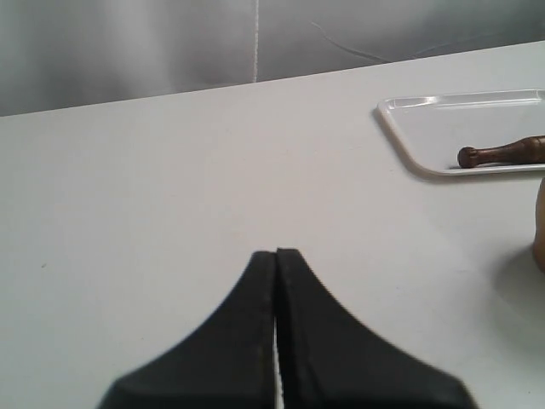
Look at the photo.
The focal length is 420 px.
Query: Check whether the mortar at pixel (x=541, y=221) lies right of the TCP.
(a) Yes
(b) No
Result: (a) Yes
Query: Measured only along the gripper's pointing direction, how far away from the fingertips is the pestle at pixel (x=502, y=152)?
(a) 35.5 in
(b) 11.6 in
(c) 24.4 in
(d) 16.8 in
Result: (b) 11.6 in
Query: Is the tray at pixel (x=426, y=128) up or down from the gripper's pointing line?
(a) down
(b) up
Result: (a) down
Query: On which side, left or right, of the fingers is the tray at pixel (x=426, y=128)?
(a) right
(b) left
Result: (a) right
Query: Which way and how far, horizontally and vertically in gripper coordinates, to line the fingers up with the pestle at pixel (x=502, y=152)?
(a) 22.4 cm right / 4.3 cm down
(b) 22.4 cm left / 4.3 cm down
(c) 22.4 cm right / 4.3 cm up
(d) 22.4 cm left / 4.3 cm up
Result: (a) 22.4 cm right / 4.3 cm down
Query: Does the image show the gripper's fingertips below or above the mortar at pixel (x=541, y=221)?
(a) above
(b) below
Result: (b) below
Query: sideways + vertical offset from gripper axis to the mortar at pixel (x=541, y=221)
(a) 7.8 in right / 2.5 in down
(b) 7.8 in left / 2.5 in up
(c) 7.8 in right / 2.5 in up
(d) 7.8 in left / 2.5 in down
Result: (a) 7.8 in right / 2.5 in down
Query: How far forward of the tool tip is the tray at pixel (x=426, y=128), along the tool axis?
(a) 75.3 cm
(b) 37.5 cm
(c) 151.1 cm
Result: (b) 37.5 cm
